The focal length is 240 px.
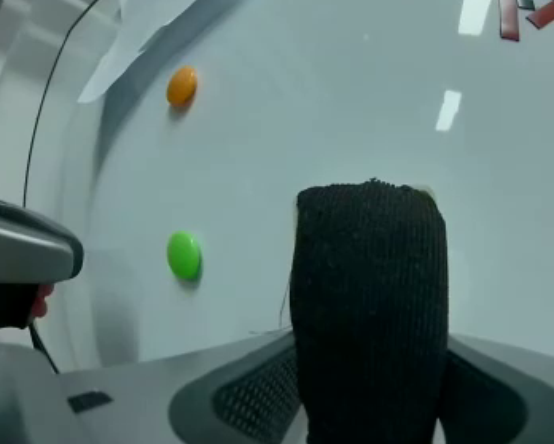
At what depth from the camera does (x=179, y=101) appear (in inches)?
6.62

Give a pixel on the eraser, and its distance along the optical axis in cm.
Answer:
[371, 312], 6.7 cm

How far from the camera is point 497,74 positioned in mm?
68

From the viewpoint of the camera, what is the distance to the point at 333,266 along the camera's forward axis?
0.247ft

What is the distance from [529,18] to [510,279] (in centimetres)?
14.1

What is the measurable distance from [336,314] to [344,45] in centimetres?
13.2

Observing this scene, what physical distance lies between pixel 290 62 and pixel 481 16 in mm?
111

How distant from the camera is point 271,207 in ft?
0.425

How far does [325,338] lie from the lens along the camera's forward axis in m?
0.079

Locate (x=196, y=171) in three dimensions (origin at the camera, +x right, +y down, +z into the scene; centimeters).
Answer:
(-5.3, -3.2, 16.1)

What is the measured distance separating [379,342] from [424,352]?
0.015 meters

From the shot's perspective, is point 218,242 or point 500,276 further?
point 218,242

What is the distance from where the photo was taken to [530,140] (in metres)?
0.061

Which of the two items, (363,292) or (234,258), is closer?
(363,292)

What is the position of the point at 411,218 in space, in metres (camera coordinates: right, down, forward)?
(0.041, -0.001, 0.066)

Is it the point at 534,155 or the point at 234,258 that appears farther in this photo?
the point at 234,258

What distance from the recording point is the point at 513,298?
2.62 inches

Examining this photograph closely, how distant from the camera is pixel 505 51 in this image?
0.211 ft
